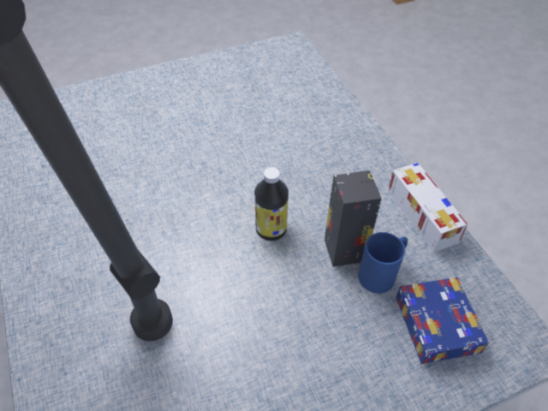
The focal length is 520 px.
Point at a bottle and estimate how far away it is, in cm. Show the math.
Location: (271, 206)
Endpoints: (255, 204), (288, 204)
Span in the image = 288 − 255 = 33 px
Real span ≈ 6.6 cm
Distance = focal length × real span ÷ span in the image = 520 × 6.6 ÷ 33 = 104.0 cm
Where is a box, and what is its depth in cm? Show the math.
Location: (426, 207)
Endpoints: (398, 168), (455, 244)
Span in the image = √((455 − 398)² + (244 − 168)²) = 95 px
Real span ≈ 20.5 cm
Distance = focal length × real span ÷ span in the image = 520 × 20.5 ÷ 95 = 112.2 cm
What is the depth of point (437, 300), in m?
0.984
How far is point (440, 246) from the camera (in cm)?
109.9
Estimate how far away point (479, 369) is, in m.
0.945
